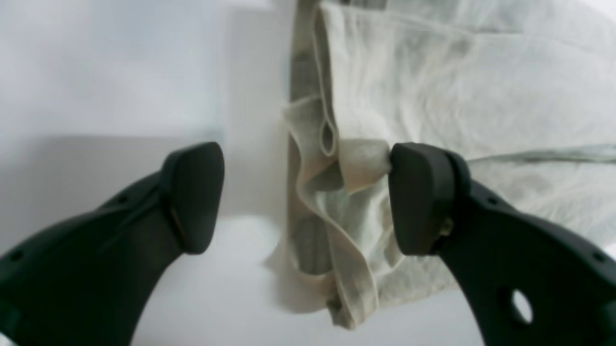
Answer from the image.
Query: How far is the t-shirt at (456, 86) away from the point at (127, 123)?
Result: About 5.9 in.
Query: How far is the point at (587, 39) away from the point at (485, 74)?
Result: About 3.7 in.
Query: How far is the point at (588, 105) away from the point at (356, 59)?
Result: About 6.8 in.
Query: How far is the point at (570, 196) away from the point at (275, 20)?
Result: About 8.4 in.
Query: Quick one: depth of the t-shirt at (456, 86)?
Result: It's 4.8 in away.
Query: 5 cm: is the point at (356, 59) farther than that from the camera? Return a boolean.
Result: True
